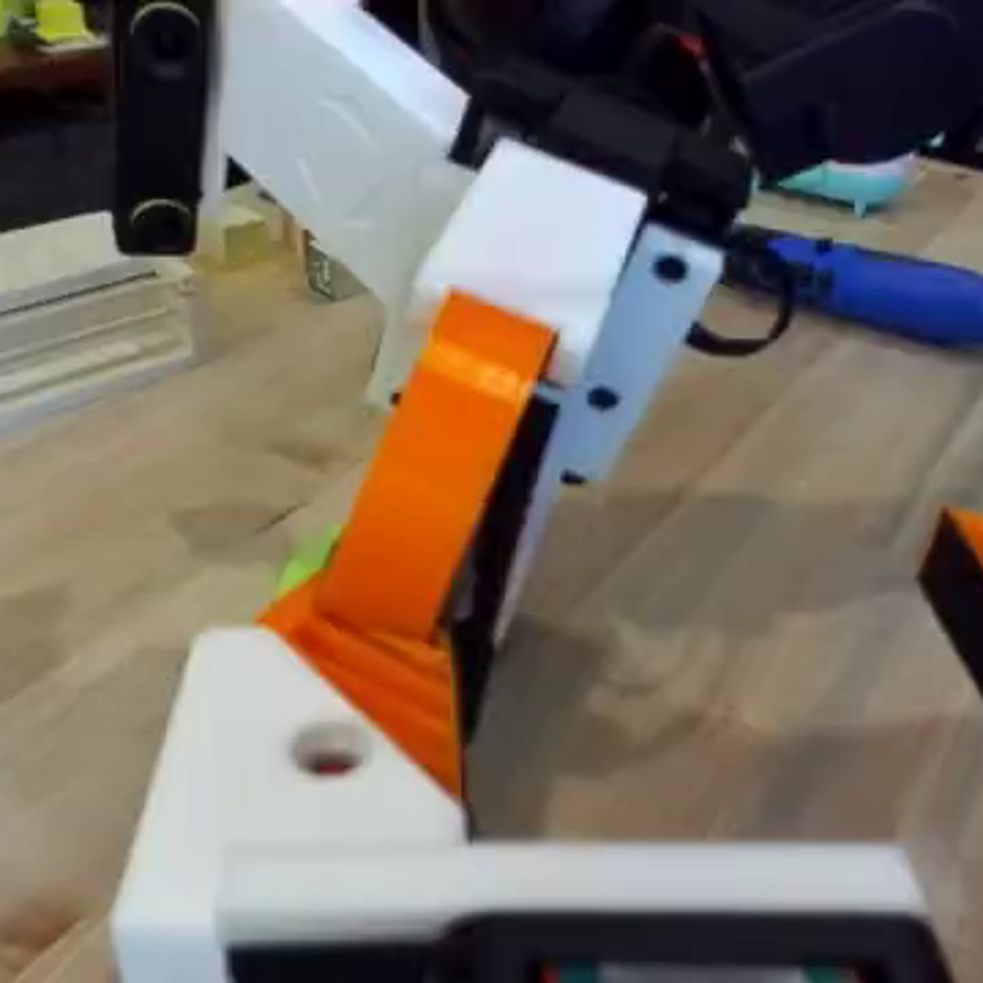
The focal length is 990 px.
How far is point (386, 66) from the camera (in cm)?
24.1
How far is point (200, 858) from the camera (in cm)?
9.6
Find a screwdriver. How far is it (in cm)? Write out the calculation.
Location: (929, 301)
Endpoints: (878, 329), (896, 254)
Size in pixels = √((896 − 878)² + (329 − 254)²) = 77 px
Real size ≈ 4.5 cm
Distance from the camera = focal length × real size / size in pixels = 990 × 4.5 / 77 = 57.9 cm
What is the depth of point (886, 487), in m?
0.490
